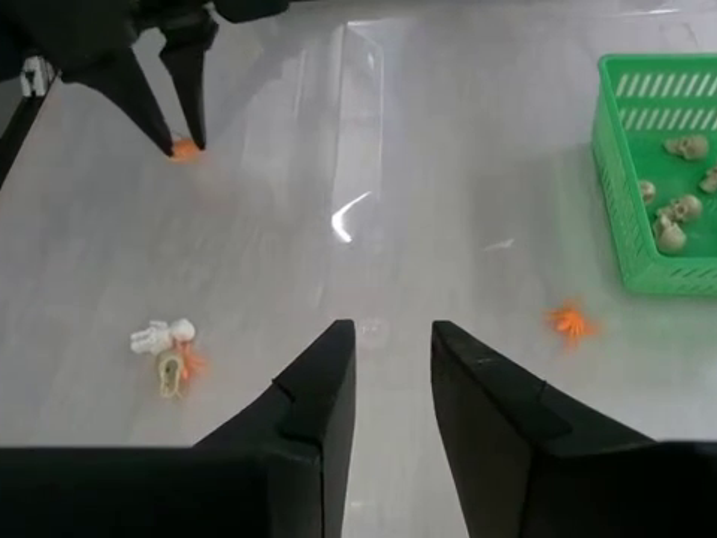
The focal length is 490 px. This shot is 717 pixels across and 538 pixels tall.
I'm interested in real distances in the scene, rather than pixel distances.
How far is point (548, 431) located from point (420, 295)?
230 millimetres

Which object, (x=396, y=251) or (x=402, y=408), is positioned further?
(x=396, y=251)

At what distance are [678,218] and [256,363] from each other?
0.872 feet

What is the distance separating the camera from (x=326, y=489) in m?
0.06

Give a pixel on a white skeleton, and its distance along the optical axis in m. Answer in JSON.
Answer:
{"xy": [162, 336], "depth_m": 0.280}

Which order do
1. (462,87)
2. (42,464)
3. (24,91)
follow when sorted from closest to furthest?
(42,464) → (462,87) → (24,91)

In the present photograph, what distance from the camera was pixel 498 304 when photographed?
0.28 m

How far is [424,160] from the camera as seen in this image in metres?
0.35

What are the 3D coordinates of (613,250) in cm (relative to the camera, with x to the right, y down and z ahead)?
(15.6, -1.1, 29.7)

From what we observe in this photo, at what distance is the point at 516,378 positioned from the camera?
0.255ft

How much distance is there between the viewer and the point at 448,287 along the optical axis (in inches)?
11.56

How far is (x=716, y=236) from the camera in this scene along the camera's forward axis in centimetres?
29.1

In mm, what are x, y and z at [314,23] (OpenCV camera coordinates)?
(-40, -224, 442)

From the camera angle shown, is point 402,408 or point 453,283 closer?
point 402,408

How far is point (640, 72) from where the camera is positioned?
0.30 m

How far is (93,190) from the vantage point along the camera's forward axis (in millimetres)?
356

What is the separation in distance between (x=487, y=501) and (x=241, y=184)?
0.31 m

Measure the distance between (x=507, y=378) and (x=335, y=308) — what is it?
0.22 metres
